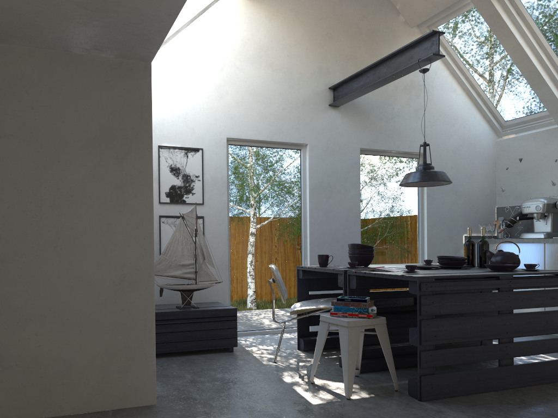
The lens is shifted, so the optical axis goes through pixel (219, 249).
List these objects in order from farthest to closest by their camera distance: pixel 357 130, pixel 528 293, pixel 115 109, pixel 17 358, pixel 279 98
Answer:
pixel 357 130
pixel 279 98
pixel 528 293
pixel 115 109
pixel 17 358

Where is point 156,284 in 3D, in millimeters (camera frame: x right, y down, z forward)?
(-642, 350, 4793)

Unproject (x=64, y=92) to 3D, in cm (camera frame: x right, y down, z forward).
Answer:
(-90, -92, 278)

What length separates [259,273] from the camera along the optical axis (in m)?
5.28

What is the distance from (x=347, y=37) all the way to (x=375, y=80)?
1088mm

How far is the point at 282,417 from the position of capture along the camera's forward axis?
9.00 ft

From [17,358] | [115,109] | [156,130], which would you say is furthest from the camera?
[156,130]

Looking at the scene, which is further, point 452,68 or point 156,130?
point 452,68

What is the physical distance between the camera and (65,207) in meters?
2.78

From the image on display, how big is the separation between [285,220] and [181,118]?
159 centimetres

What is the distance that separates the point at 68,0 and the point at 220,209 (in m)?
3.00

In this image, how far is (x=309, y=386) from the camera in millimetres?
3350

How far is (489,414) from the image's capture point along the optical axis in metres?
2.79

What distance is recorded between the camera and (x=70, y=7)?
2.26 metres

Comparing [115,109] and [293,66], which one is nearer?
[115,109]

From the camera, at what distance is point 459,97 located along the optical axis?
611cm

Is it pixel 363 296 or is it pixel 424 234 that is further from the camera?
pixel 424 234

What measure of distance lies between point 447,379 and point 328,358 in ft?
3.90

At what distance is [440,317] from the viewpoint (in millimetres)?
3901

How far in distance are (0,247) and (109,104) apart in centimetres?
105

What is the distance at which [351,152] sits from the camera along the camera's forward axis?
5562 millimetres

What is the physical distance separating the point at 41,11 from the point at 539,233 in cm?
551

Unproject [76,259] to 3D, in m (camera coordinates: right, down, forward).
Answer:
(-0.85, 0.06, 2.81)
